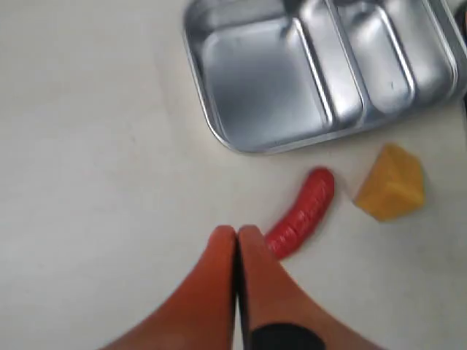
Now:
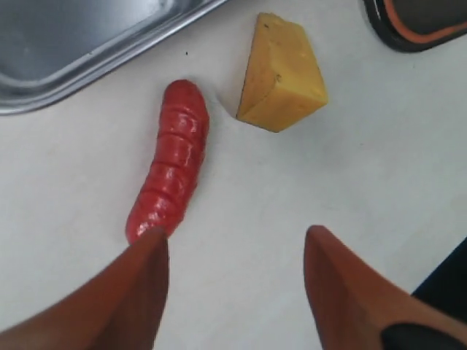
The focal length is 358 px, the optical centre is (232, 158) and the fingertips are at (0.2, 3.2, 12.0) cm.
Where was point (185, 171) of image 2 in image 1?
[310, 220]
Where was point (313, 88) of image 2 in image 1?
[414, 193]
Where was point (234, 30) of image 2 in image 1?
[366, 148]
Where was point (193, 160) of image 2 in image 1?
[317, 216]
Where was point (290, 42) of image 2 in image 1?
[404, 163]
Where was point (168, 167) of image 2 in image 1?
[302, 212]
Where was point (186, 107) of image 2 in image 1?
[323, 182]
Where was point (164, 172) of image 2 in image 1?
[297, 215]
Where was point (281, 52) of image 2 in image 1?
[396, 167]
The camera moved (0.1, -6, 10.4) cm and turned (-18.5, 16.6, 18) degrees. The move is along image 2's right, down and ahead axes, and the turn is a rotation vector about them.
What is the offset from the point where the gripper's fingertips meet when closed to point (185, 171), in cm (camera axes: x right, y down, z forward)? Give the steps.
Match in image 1: (310, 220)
Lens distortion: small
Without the rotation = (310, 220) rotated by (18.5, -16.6, -18) degrees = (203, 94)
Disparity in y = 94 - 171 = -77 px
Pixels from centre = 94 - 158 = -64 px
Depth = (focal length * move down - pixels from centre * move ahead) / disparity = (358 * (-6) - (-64) * 10.4) / (-77) = (-2148 - (-665.6)) / (-77) = -1482.4 / (-77) = 19.3 cm
Right of the camera = (x - centre x) * depth / focal length = (185 - 232) * 19.3 / 358 = -2.5 cm
Down from the camera = (y - centre y) * depth / focal length = (171 - 158) * 19.3 / 358 = 0.7 cm
From the fingertips = (right, down, depth) - fingertips = (-2.5, 0.7, 19.3) - (0.2, 3.2, 12.0) = (-2.7, -2.5, 7.3) cm
Between the fingers? no
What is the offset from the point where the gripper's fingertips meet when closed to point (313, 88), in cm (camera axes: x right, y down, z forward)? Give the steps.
Match in image 1: (414, 193)
Lens distortion: small
Without the rotation = (414, 193) rotated by (18.5, -16.6, -18) degrees = (287, 39)
Disparity in y = 39 - 88 = -49 px
Pixels from centre = 39 - 158 = -119 px
Depth = (focal length * move down - pixels from centre * move ahead) / disparity = (358 * (-6) - (-119) * 10.4) / (-49) = (-2148 - (-1237.6)) / (-49) = -910.4 / (-49) = 18.6 cm
Right of the camera = (x - centre x) * depth / focal length = (313 - 232) * 18.6 / 358 = 4.2 cm
Down from the camera = (y - centre y) * depth / focal length = (88 - 158) * 18.6 / 358 = -3.6 cm
From the fingertips = (right, down, depth) - fingertips = (4.2, -3.6, 18.6) - (0.2, 3.2, 12.0) = (4.0, -6.8, 6.6) cm
Between the fingers? no
